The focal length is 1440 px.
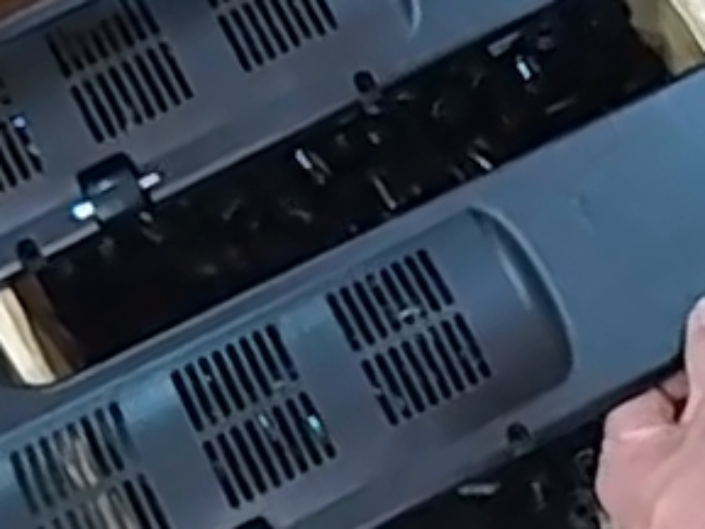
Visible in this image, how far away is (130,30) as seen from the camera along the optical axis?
2.093 ft

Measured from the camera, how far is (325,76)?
633 mm

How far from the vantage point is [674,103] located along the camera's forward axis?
2.064 feet

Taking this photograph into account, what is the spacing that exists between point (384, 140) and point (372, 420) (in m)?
0.210

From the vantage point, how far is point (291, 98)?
0.633m

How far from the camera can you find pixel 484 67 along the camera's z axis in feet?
2.449

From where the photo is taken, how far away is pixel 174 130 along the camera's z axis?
2.065 ft

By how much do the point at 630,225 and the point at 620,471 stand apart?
4.26 inches

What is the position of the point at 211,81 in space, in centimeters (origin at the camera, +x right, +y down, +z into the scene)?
(-6.2, -8.0, 63.1)

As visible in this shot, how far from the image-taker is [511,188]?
61.7 centimetres

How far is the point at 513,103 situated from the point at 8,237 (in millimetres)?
261

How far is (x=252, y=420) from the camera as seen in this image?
1.936ft

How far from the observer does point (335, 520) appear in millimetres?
589

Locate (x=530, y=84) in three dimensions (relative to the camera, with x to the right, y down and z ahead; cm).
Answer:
(9.1, -9.3, 72.9)

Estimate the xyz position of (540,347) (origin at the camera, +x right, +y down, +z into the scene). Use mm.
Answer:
(78, 34, 595)
